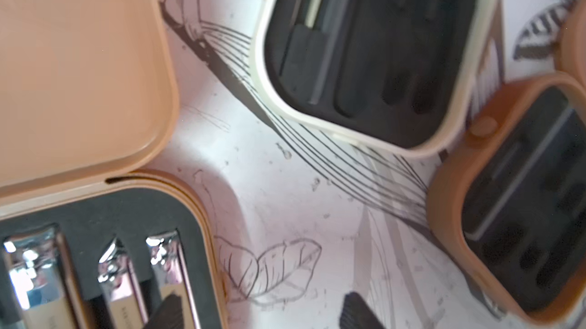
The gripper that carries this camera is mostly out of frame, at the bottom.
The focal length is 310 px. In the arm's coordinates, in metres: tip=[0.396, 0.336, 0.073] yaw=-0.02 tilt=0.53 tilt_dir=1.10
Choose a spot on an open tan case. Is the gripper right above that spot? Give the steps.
Open tan case: at (116, 211)
Going straight down, the gripper lands at: (237, 253)
Error right in the picture: about -0.050 m
Error up in the picture: about 0.024 m
Picture right, in the arm's axes = (cos(yaw), sin(yaw)) = (cos(-0.02), sin(-0.02)) = (1.000, -0.020)
Picture up, in the arm's axes = (-sin(yaw), cos(yaw)) = (0.020, 1.000)
Move = error right * picture right + error up * picture up = -0.050 * (1.000, -0.020) + 0.024 * (0.020, 1.000) = (-0.050, 0.025) m
New position = tip + move = (0.396, 0.336) + (-0.050, 0.025) = (0.346, 0.361) m
Length of the move = sqrt((-0.050)^2 + 0.025^2) = 0.056 m
Lined up (within 0.02 m)? 0.056 >= 0.02, so no
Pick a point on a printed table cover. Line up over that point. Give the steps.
Printed table cover: at (281, 202)
Going straight down, the gripper lands at: (237, 253)
Error right in the picture: about 0.021 m
Error up in the picture: about 0.022 m
Picture right, in the arm's axes = (cos(yaw), sin(yaw)) = (cos(-0.02), sin(-0.02)) = (1.000, -0.020)
Picture up, in the arm's axes = (-sin(yaw), cos(yaw)) = (0.020, 1.000)
Move = error right * picture right + error up * picture up = 0.021 * (1.000, -0.020) + 0.022 * (0.020, 1.000) = (0.021, 0.022) m
New position = tip + move = (0.396, 0.336) + (0.021, 0.022) = (0.417, 0.358) m
Length of the move = sqrt(0.021^2 + 0.022^2) = 0.030 m
Lined up before the move (within 0.02 m)? 0.030 >= 0.02, so no
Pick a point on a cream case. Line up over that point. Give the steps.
Cream case: at (376, 14)
Going straight down, the gripper lands at: (237, 253)
Error right in the picture: about 0.060 m
Error up in the picture: about 0.104 m
Picture right, in the arm's axes = (cos(yaw), sin(yaw)) = (cos(-0.02), sin(-0.02)) = (1.000, -0.020)
Picture up, in the arm's axes = (-sin(yaw), cos(yaw)) = (0.020, 1.000)
Move = error right * picture right + error up * picture up = 0.060 * (1.000, -0.020) + 0.104 * (0.020, 1.000) = (0.062, 0.103) m
New position = tip + move = (0.396, 0.336) + (0.062, 0.103) = (0.458, 0.439) m
Length of the move = sqrt(0.062^2 + 0.103^2) = 0.120 m
Lined up before the move (within 0.02 m)? 0.120 >= 0.02, so no
